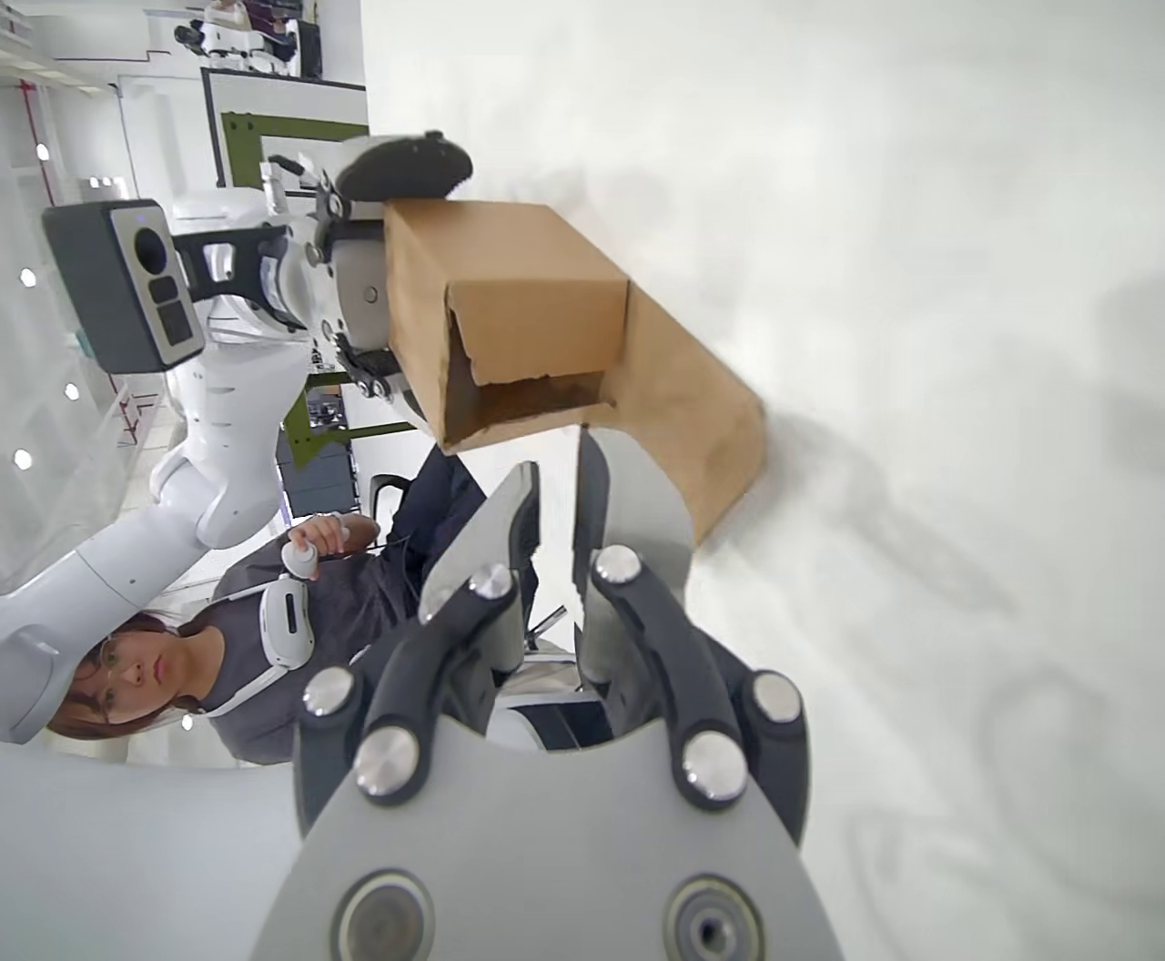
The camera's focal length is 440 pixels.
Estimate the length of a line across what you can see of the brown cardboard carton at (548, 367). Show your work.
Real size ~ 10.0 cm
Endpoints: (478, 446), (628, 279)
Apparent size = sqrt((628 - 478)**2 + (446 - 279)**2) = 224 px
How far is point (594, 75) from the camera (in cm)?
17.0
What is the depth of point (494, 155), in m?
0.257
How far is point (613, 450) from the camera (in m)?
0.106
